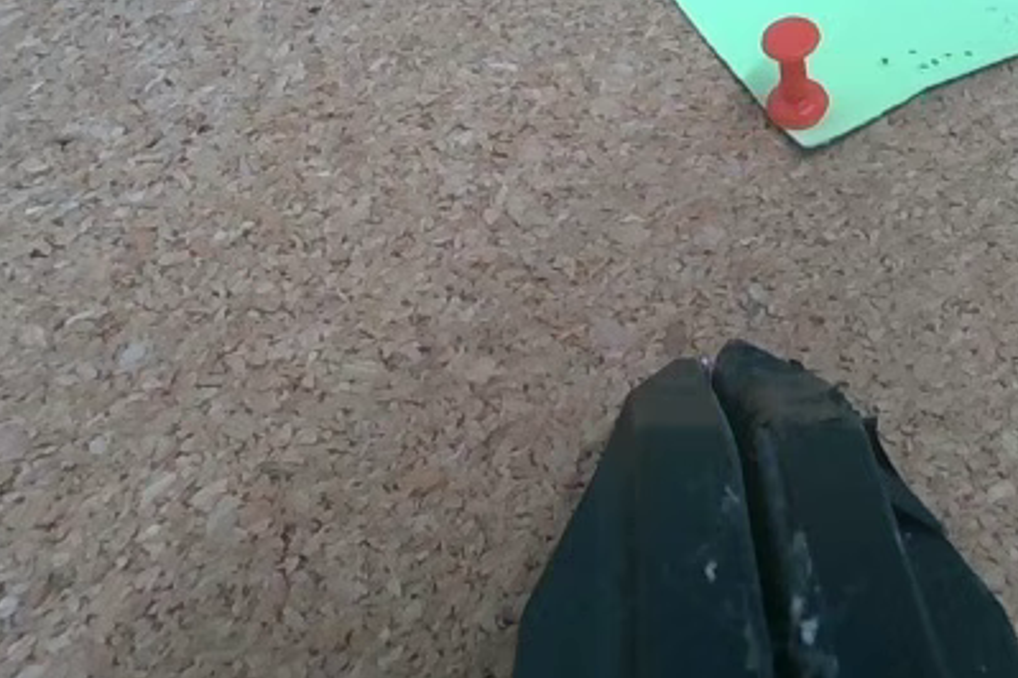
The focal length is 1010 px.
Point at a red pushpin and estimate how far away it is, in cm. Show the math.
Position in the image: (797, 105)
Edges: (793, 16), (798, 128)
Size in the image = sqrt((798 - 793)**2 + (128 - 16)**2) = 112 px
Physical size ~ 1.4 cm
Depth = focal length * physical size / size in the image = 1010 * 1.4 / 112 = 12.6 cm
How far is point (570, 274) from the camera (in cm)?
11.3
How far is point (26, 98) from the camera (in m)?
0.12
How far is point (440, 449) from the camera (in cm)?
10.0
